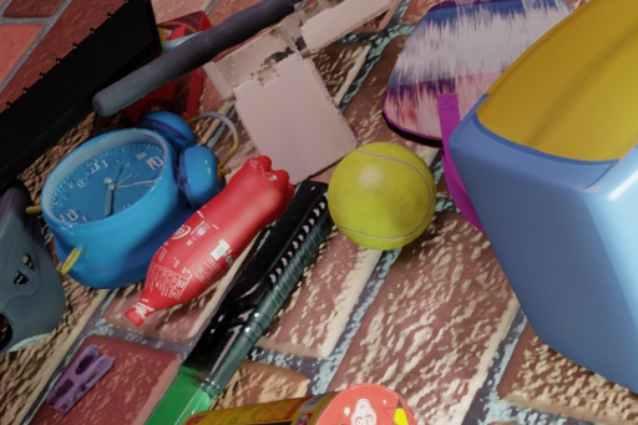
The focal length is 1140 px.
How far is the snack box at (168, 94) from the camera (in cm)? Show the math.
Edge pixels: (182, 15), (135, 124)
True size ≈ 9.7 cm
Apparent size = √((182 - 135)² + (124 - 15)²) = 119 px
Depth = focal length × true size / apparent size = 1140 × 9.7 / 119 = 92.9 cm
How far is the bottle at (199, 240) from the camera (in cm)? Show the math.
Edge pixels: (280, 169), (131, 324)
True size ≈ 14.2 cm
Apparent size = √((280 - 131)² + (324 - 169)²) = 215 px
Depth = focal length × true size / apparent size = 1140 × 14.2 / 215 = 75.3 cm
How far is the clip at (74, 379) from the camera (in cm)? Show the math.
Edge pixels: (100, 348), (53, 410)
True size ≈ 5.1 cm
Apparent size = √((100 - 53)² + (410 - 348)²) = 78 px
Depth = focal length × true size / apparent size = 1140 × 5.1 / 78 = 74.5 cm
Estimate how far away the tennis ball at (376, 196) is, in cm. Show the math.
Edge pixels: (327, 195), (437, 195)
True size ≈ 6.6 cm
Apparent size = 437 - 327 = 110 px
Depth = focal length × true size / apparent size = 1140 × 6.6 / 110 = 68.4 cm
